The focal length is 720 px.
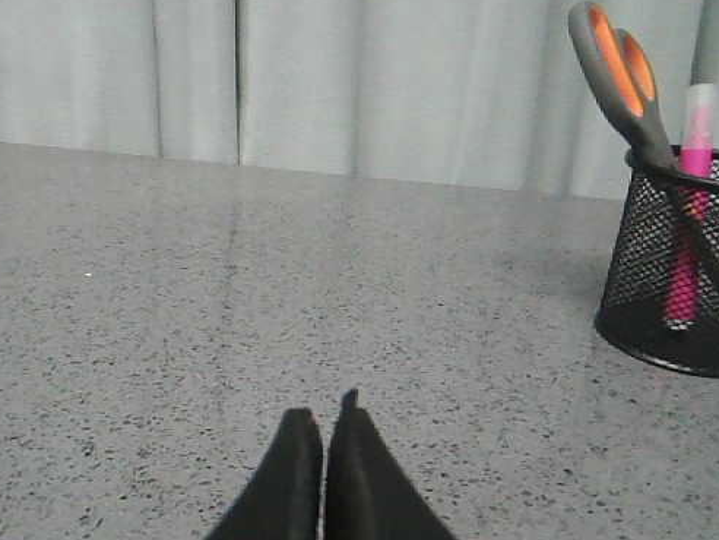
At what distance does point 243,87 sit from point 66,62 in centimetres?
15.3

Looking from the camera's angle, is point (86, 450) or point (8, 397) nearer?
point (86, 450)

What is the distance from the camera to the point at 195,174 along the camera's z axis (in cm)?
61.3

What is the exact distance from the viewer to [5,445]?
0.859ft

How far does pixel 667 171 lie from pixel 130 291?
0.280 m

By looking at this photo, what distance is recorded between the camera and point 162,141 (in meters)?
0.649

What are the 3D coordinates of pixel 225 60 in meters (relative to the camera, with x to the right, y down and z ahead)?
(-0.116, -0.181, 0.615)

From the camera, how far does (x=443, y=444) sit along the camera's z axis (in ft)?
0.953

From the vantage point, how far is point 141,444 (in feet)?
0.887

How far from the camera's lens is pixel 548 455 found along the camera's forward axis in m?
0.292

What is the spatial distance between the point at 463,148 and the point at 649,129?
28.7 centimetres

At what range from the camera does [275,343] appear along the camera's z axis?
0.353m

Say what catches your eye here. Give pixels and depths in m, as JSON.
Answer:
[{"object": "scissors", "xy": [623, 72], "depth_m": 0.375}]

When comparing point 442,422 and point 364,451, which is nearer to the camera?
point 364,451

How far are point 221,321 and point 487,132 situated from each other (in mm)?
361

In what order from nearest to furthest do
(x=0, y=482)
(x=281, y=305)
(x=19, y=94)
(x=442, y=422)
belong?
(x=0, y=482), (x=442, y=422), (x=281, y=305), (x=19, y=94)

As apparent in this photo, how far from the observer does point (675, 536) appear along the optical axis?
0.257 m

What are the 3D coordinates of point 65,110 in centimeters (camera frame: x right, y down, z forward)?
(-26.2, -14.1, 63.0)
